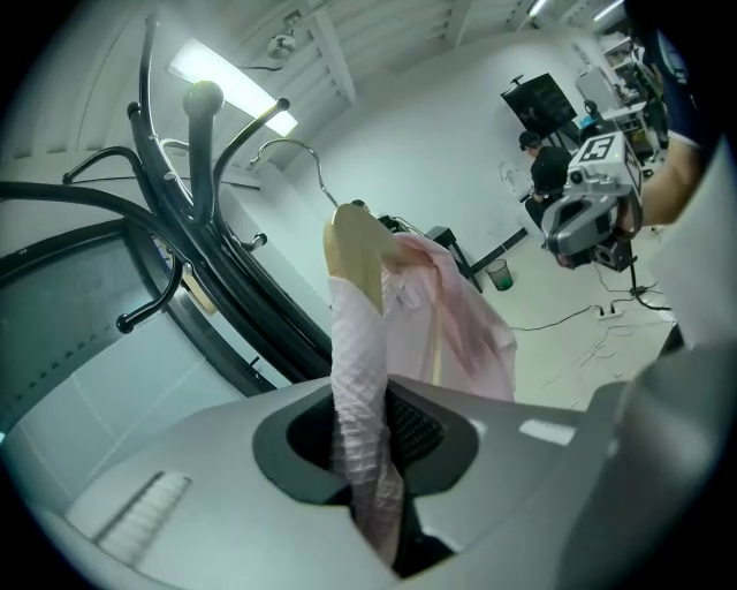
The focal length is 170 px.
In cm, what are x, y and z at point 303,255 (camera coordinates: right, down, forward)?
(-68.5, -40.0, 184.0)

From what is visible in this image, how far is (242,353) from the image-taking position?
103.9 centimetres

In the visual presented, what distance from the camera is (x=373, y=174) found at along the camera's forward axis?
1891 millimetres

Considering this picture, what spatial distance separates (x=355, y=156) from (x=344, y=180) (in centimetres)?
33.6

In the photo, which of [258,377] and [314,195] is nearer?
[258,377]

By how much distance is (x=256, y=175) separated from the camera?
179.2 centimetres

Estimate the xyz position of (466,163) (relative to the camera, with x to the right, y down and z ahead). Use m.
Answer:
(1.263, -1.602, 1.698)

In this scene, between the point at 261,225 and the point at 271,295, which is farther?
the point at 261,225

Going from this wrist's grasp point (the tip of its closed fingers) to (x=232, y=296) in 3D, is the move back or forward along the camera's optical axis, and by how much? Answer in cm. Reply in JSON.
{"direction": "forward", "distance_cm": 2.1}

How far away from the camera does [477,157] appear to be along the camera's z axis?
164.6cm

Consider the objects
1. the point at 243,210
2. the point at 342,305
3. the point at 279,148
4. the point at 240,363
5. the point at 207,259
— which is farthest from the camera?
the point at 279,148

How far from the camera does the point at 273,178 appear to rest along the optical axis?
73.06 inches

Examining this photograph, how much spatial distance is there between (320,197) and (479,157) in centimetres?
210.8

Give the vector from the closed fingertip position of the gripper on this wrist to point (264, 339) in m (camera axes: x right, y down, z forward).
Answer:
(-0.100, -0.010, 0.033)

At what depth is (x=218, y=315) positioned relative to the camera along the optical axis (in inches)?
40.62

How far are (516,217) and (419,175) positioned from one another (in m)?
1.449

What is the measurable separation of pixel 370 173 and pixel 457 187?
43.21 inches

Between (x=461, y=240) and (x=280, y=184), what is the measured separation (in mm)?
2423

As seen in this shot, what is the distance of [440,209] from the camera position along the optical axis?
6.385ft

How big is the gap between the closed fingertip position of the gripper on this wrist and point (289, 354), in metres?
0.091

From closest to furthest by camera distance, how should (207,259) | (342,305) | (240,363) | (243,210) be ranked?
(342,305), (207,259), (240,363), (243,210)

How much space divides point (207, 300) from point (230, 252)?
1343mm

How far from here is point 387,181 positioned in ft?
6.252

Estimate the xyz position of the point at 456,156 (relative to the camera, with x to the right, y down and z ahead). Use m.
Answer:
(1.125, -1.675, 1.687)

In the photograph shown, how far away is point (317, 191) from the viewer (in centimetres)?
201.1

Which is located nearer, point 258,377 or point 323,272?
point 258,377

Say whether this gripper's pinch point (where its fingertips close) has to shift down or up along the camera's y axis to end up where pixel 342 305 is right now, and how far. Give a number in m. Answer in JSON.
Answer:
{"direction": "up", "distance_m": 0.045}
